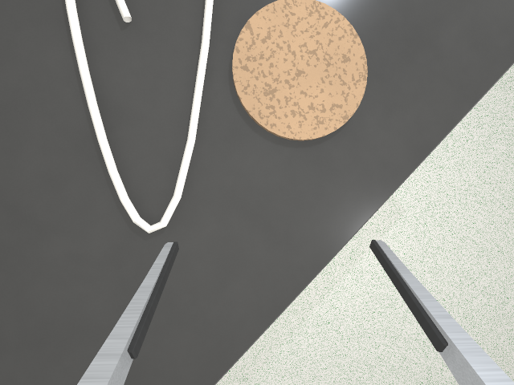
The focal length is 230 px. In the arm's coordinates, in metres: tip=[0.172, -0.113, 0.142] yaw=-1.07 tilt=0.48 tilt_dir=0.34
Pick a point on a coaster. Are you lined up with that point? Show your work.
Coaster: at (299, 69)
Where the gripper would land: (258, 219)
Offset right in the image: about 0.028 m
Offset up in the image: about 0.102 m
Image right, in the arm's axes = (cos(yaw), sin(yaw)) = (cos(-1.07), sin(-1.07)) = (0.480, -0.877)
Image up, in the arm's axes = (-sin(yaw), cos(yaw)) = (0.877, 0.480)
Move = offset right * image right + offset up * image up = 0.028 * (0.480, -0.877) + 0.102 * (0.877, 0.480) = (0.103, 0.024) m
Target = tip + move = (0.172, -0.113) + (0.103, 0.024) = (0.275, -0.089) m
Distance to move = sqrt(0.103^2 + 0.024^2) = 0.106 m
Lined up (within 0.02 m)? 0.106 >= 0.02, so no
